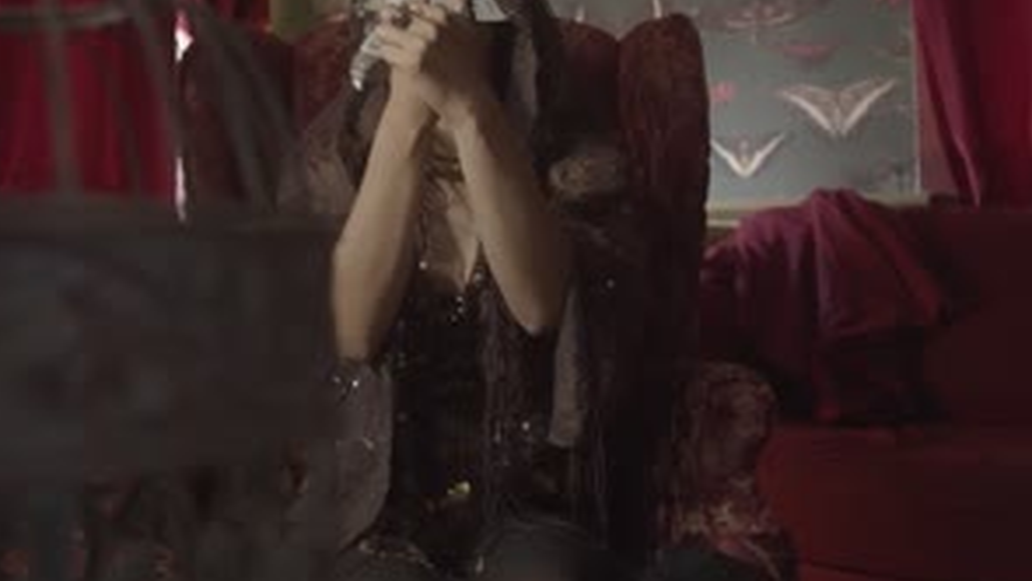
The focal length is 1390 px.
From where the picture was taken, the chair backrest is about 1.9 meters away.
